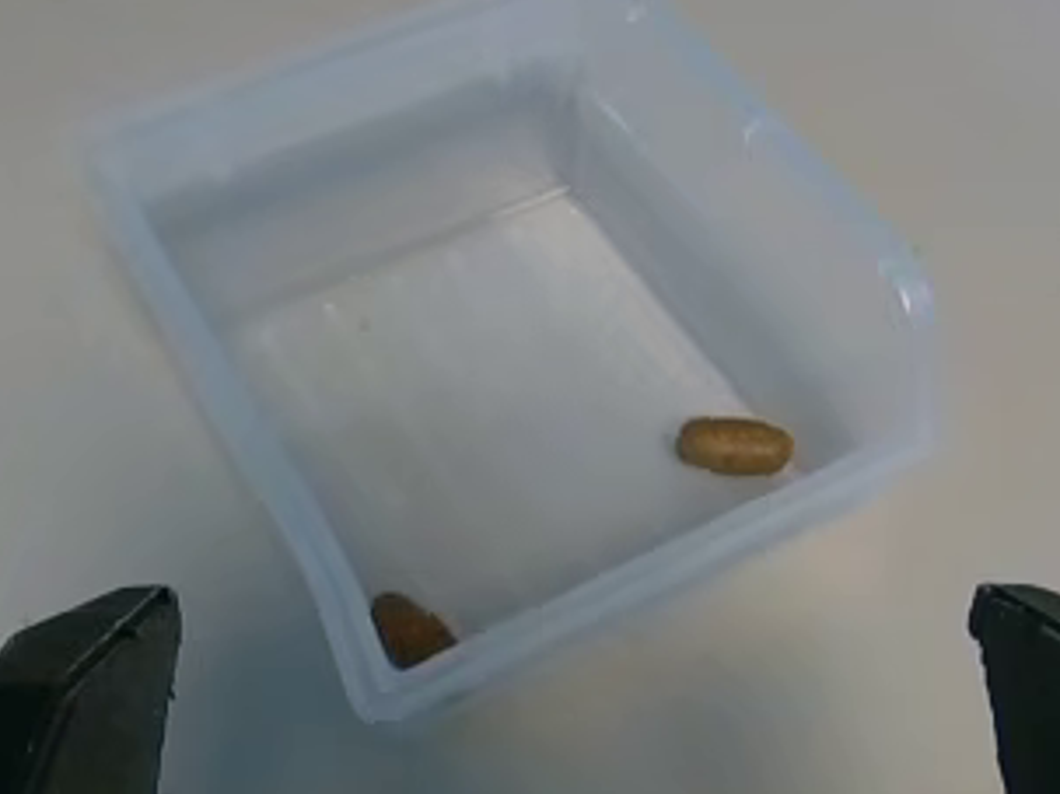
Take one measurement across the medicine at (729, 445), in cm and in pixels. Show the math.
Real span ≈ 2.1 cm
Edges: (676, 445), (792, 445)
Apparent span = 792 - 676 = 116 px
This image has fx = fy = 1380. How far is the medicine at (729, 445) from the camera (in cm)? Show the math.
Distance from the camera = focal length × real span / apparent span = 1380 × 2.1 / 116 = 25.0 cm
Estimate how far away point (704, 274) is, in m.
0.272
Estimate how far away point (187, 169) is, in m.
0.248
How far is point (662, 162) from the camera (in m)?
0.277
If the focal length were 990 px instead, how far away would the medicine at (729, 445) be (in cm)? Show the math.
Distance from the camera = focal length × real span / apparent span = 990 × 2.1 / 116 = 17.9 cm
